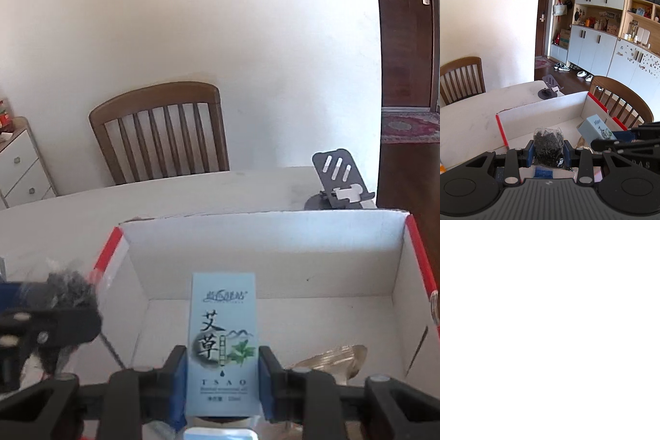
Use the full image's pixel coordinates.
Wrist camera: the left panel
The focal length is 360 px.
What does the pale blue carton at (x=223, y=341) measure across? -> 27 mm
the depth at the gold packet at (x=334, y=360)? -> 269 mm
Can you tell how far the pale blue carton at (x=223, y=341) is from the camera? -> 135 mm
